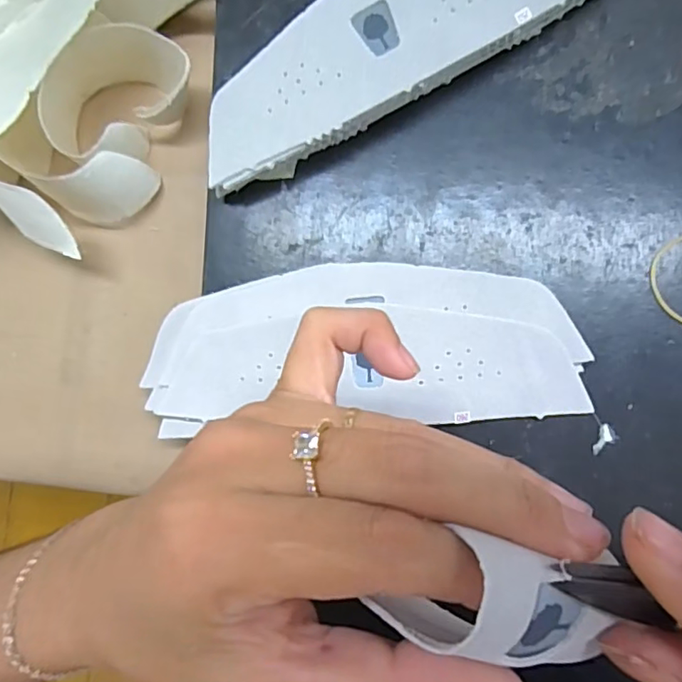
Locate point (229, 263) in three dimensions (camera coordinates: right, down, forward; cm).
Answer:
(-5.7, -4.0, 29.2)

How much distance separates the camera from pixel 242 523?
11.7cm

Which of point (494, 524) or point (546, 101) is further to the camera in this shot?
point (546, 101)

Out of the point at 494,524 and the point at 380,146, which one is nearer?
the point at 494,524

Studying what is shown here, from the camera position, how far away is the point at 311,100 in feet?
0.859

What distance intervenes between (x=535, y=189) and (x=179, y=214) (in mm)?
194

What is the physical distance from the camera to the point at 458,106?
277 mm

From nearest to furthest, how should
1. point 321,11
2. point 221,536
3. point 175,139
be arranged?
point 221,536 → point 321,11 → point 175,139

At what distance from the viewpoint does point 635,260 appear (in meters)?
0.259

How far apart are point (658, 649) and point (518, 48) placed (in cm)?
26.3

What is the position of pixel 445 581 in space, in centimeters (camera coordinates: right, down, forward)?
(2.1, 4.8, 11.3)

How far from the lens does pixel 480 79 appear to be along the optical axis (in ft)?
0.904

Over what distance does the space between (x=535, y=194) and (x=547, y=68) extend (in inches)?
2.51

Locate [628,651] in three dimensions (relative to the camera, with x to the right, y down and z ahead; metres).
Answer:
(0.064, 0.069, 0.122)

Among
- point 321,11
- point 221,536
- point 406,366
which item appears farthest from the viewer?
point 321,11

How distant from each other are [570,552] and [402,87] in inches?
8.31

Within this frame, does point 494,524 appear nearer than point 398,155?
Yes

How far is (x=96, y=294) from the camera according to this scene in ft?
1.065

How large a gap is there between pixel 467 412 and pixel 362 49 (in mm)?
175

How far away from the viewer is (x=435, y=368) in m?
0.255

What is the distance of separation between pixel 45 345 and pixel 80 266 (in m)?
0.049

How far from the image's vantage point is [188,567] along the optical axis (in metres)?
0.114

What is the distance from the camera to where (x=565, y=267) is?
0.264 m
